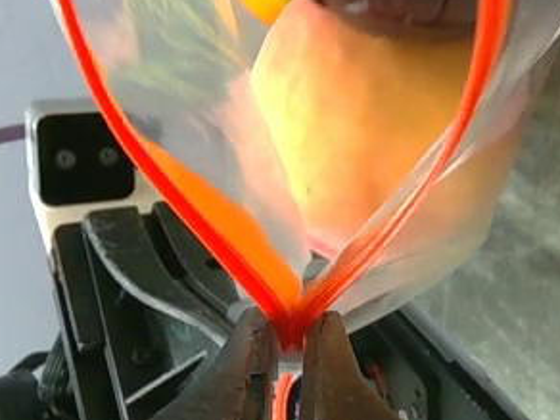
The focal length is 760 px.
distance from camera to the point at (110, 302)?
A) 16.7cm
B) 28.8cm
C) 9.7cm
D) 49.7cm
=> B
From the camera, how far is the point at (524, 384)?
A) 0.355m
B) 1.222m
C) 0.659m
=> A
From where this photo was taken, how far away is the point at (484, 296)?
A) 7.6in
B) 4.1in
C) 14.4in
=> C
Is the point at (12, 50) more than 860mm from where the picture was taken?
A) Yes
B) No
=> B
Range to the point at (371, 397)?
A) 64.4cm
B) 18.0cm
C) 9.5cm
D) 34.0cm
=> C
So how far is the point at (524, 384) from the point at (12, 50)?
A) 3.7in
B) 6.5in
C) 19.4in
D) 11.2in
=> C
